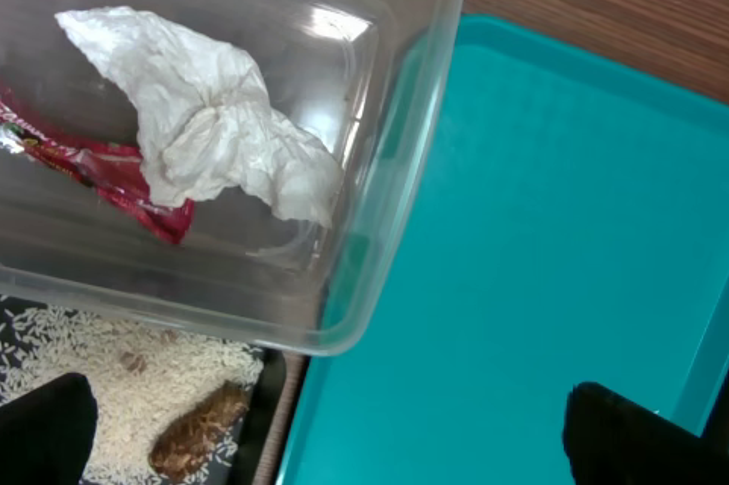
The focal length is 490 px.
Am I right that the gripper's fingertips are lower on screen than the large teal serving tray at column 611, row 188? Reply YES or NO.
YES.
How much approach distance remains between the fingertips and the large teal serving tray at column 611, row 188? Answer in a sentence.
For the fingertips to be even with the large teal serving tray at column 611, row 188, the arm must advance 24.7 centimeters.
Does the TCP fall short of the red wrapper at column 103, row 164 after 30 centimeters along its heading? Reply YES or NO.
NO.
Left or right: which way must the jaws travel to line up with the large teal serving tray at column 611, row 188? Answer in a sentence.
To line up with the large teal serving tray at column 611, row 188, the gripper must shift right.
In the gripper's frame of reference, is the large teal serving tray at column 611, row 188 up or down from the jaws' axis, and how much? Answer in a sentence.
The up/down move of the end effector in its own frame that lines it up with the large teal serving tray at column 611, row 188 is 5.3 centimeters down.
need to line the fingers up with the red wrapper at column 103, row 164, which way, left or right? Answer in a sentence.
From the hand's current position, the red wrapper at column 103, row 164 is to the left.
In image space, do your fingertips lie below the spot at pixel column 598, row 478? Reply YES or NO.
NO.
